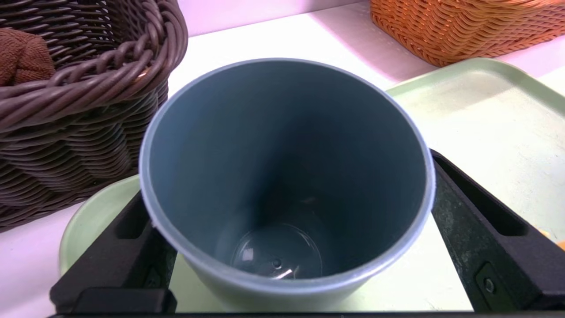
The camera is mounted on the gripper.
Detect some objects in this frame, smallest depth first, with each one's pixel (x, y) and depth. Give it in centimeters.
- dark brown wicker basket: [65, 138], 11.6 cm
- brown cloth: [24, 57], 15.0 cm
- light green tray: [504, 128], 23.2 cm
- orange wicker basket: [440, 32], 25.2 cm

